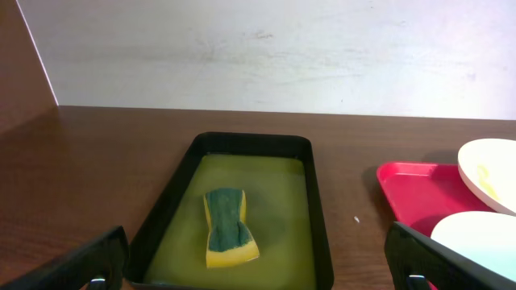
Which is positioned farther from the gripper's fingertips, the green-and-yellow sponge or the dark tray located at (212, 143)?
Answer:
dark tray
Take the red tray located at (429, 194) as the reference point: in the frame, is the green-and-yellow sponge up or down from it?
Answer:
down
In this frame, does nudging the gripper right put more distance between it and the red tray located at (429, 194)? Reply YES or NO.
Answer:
NO
